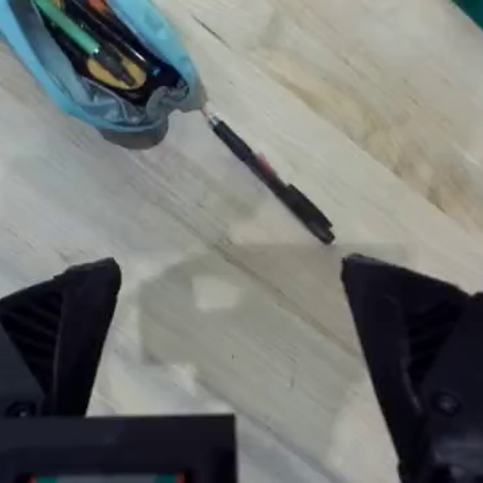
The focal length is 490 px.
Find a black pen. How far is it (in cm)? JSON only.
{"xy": [269, 180], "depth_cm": 38.4}
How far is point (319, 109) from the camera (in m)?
0.388
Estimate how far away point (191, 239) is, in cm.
38.3
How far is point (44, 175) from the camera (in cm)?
37.9
